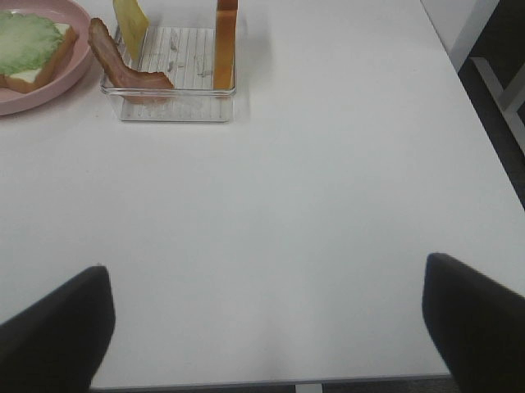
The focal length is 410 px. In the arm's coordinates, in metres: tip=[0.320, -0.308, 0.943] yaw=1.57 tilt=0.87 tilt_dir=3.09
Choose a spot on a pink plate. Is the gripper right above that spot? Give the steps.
Pink plate: at (26, 101)
Going straight down, the gripper lands at: (238, 362)
Gap right in the picture ≈ -0.220 m
Gap up in the picture ≈ 0.245 m
Picture right, in the arm's axes = (cos(yaw), sin(yaw)) = (cos(1.57), sin(1.57)) = (0.001, 1.000)
Picture up, in the arm's axes = (-sin(yaw), cos(yaw)) = (-1.000, 0.001)
Move = gap right * picture right + gap up * picture up = -0.220 * (0.001, 1.000) + 0.245 * (-1.000, 0.001) = (-0.245, -0.220) m
New position = tip + move = (0.320, -0.308) + (-0.245, -0.220) = (0.075, -0.528) m
Length of the move = sqrt((-0.245)^2 + (-0.220)^2) = 0.329 m
Lined up (within 0.02 m)? 0.329 >= 0.02, so no
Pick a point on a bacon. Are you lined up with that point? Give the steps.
Bacon: at (123, 77)
Going straight down, the gripper lands at: (238, 362)
Gap right in the picture ≈ -0.126 m
Gap up in the picture ≈ 0.274 m
Picture right, in the arm's axes = (cos(yaw), sin(yaw)) = (cos(1.57), sin(1.57)) = (0.001, 1.000)
Picture up, in the arm's axes = (-sin(yaw), cos(yaw)) = (-1.000, 0.001)
Move = gap right * picture right + gap up * picture up = -0.126 * (0.001, 1.000) + 0.274 * (-1.000, 0.001) = (-0.274, -0.126) m
New position = tip + move = (0.320, -0.308) + (-0.274, -0.126) = (0.046, -0.434) m
Length of the move = sqrt((-0.274)^2 + (-0.126)^2) = 0.302 m
Lined up (within 0.02 m)? 0.302 >= 0.02, so no
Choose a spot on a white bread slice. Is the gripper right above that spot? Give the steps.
White bread slice: at (26, 81)
Going straight down, the gripper lands at: (238, 362)
Gap right in the picture ≈ -0.226 m
Gap up in the picture ≈ 0.272 m
Picture right, in the arm's axes = (cos(yaw), sin(yaw)) = (cos(1.57), sin(1.57)) = (0.001, 1.000)
Picture up, in the arm's axes = (-sin(yaw), cos(yaw)) = (-1.000, 0.001)
Move = gap right * picture right + gap up * picture up = -0.226 * (0.001, 1.000) + 0.272 * (-1.000, 0.001) = (-0.272, -0.226) m
New position = tip + move = (0.320, -0.308) + (-0.272, -0.226) = (0.048, -0.534) m
Length of the move = sqrt((-0.272)^2 + (-0.226)^2) = 0.354 m
Lined up (within 0.02 m)? 0.354 >= 0.02, so no
